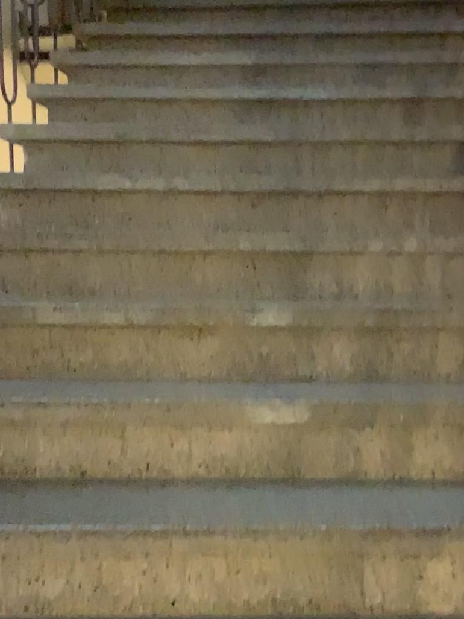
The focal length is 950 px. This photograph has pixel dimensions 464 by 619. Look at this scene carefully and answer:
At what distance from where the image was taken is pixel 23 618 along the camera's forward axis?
1.60 meters

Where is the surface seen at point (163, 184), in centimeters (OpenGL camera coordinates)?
(-19, 35, -277)

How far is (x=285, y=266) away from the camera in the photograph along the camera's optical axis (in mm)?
2429

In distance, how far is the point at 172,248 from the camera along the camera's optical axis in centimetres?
246

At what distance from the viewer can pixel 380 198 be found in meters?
2.61

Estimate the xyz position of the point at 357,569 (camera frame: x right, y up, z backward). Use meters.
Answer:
(0.22, -0.44, -1.60)

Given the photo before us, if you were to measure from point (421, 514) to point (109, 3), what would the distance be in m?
3.22

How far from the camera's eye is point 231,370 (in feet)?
6.93

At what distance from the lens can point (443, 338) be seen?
215 cm

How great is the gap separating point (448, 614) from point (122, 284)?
1176 mm

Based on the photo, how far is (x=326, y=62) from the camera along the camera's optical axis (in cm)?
364

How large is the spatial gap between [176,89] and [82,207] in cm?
102

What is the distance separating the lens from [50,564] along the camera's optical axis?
1.61 m

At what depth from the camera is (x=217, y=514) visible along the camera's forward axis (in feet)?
5.57

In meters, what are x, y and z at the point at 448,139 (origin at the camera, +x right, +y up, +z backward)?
(0.67, 0.53, -3.00)
